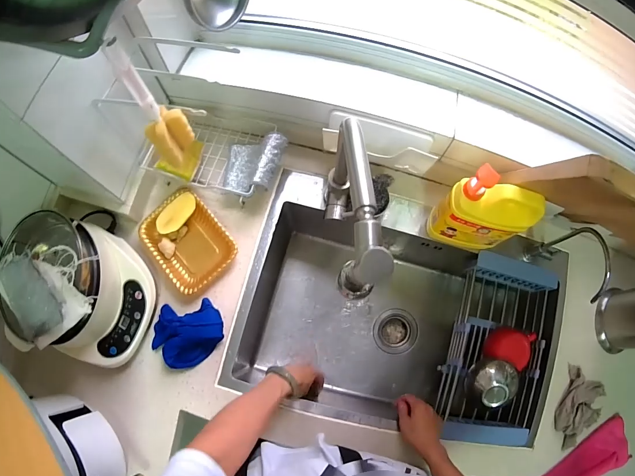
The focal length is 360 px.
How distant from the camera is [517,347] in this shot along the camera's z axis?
632 mm

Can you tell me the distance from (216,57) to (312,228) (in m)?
0.455

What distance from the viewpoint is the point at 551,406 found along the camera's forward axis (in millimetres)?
575

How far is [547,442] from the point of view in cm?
54.9

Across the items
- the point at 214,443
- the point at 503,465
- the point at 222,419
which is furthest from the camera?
the point at 503,465

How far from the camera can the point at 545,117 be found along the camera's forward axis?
57.6 cm

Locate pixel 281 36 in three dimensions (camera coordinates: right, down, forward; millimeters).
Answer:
(-69, -391, 604)

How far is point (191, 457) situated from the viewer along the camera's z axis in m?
0.329

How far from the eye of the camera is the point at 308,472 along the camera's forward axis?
0.355 m

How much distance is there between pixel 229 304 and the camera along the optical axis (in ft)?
2.056

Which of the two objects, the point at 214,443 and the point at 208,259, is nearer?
the point at 214,443

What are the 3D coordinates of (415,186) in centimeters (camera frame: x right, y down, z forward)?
(19.7, -10.5, 68.8)

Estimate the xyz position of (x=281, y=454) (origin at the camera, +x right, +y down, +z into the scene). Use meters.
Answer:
(-0.055, 0.336, 0.474)

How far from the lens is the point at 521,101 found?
57.7cm

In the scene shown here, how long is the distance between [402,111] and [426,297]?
18.76 inches

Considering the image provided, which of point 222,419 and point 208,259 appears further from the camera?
point 208,259

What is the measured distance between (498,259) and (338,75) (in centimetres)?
51.5

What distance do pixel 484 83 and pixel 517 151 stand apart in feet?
0.474

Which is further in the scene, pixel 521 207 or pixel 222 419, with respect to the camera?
pixel 521 207

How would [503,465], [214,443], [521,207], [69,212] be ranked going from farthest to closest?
1. [69,212]
2. [503,465]
3. [521,207]
4. [214,443]

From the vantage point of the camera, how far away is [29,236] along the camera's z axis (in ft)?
1.800

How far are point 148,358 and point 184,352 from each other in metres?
0.086

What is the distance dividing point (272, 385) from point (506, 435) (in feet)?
1.665
